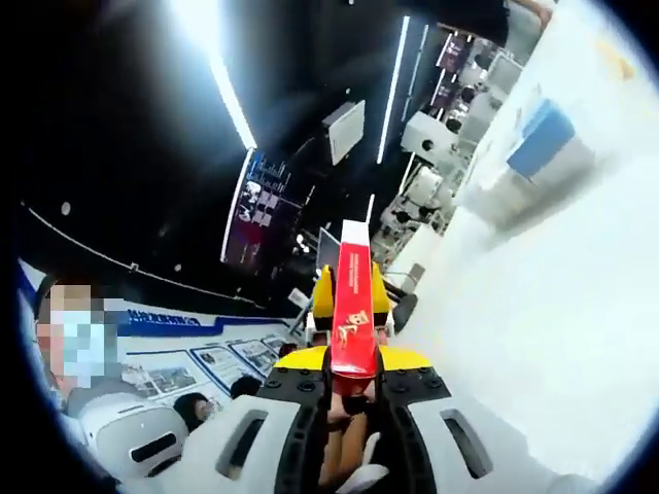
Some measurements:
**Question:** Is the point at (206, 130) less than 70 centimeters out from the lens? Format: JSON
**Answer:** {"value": false}

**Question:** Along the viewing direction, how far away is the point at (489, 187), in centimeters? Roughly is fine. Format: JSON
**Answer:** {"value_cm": 21}

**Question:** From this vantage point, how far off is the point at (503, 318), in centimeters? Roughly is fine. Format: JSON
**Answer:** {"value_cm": 15}

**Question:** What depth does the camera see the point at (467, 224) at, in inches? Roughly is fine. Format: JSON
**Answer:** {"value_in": 17}

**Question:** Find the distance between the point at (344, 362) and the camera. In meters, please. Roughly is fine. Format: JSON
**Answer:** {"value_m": 0.10}

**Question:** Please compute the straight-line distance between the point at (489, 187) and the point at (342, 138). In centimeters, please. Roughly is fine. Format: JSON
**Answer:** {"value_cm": 361}

